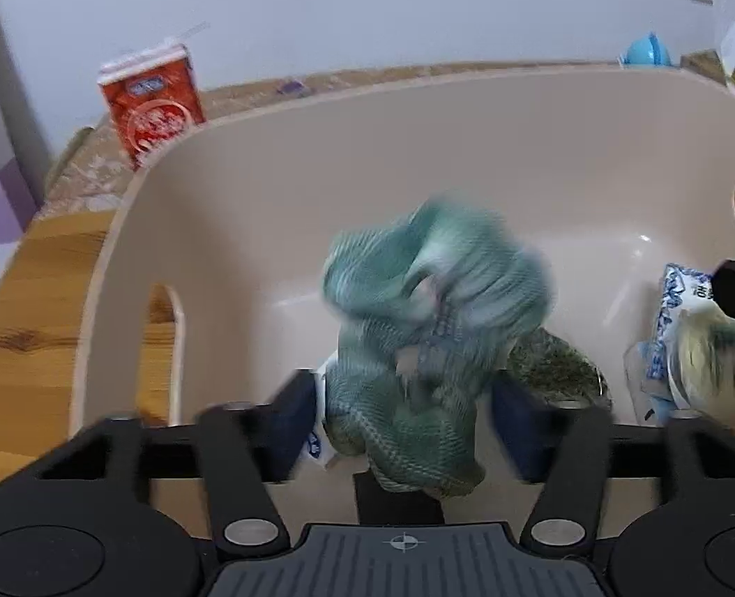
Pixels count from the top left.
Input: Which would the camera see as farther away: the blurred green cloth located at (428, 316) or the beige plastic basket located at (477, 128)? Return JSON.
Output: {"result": "beige plastic basket"}
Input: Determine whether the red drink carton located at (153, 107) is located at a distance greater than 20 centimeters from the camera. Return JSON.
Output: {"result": true}
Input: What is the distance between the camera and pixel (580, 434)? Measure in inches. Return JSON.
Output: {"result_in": 3.5}
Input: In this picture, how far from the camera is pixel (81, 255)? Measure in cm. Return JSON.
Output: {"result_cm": 36.1}
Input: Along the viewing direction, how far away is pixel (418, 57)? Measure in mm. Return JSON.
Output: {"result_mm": 499}
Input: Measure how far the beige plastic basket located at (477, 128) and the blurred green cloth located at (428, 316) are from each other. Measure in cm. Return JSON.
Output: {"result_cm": 15.2}
